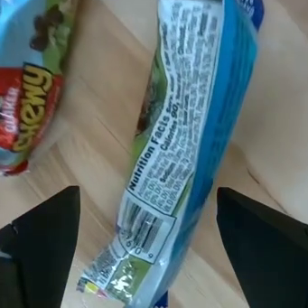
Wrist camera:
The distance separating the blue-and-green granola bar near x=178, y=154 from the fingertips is 2.7 centimeters.
